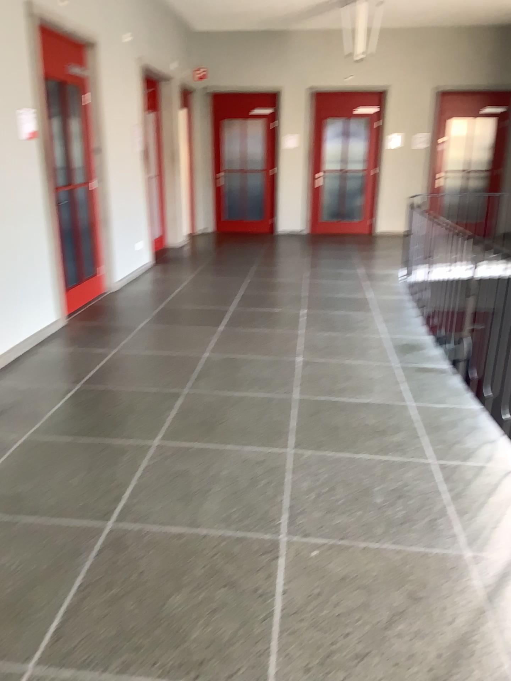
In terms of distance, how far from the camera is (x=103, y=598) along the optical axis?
1893 millimetres

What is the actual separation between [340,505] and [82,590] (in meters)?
1.08

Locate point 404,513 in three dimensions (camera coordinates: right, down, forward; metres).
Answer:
(0.62, 0.73, 2.38)

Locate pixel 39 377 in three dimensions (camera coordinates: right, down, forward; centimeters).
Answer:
(-143, 26, 374)

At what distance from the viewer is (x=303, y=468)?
2715 mm

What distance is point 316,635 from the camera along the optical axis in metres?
1.77

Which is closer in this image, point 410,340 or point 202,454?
point 202,454

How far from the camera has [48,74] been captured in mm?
4684

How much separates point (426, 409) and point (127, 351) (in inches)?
85.4

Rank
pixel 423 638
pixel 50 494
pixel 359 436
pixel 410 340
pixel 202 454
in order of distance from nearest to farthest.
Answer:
pixel 423 638 < pixel 50 494 < pixel 202 454 < pixel 359 436 < pixel 410 340

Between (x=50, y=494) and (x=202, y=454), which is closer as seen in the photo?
(x=50, y=494)

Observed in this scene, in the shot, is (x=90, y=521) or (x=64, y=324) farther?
(x=64, y=324)

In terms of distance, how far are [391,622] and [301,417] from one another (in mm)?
1508

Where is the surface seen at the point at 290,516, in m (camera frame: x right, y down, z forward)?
(0.14, 0.73, 2.35)

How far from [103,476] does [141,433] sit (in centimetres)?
43

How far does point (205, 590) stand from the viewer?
1940mm

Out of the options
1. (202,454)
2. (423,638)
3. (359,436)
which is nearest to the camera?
(423,638)

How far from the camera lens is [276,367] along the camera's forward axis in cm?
399

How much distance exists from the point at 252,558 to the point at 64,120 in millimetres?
4279

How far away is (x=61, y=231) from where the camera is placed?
4.91 meters

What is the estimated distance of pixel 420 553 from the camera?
215 centimetres

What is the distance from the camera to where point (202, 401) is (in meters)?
3.43

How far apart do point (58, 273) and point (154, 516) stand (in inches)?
121
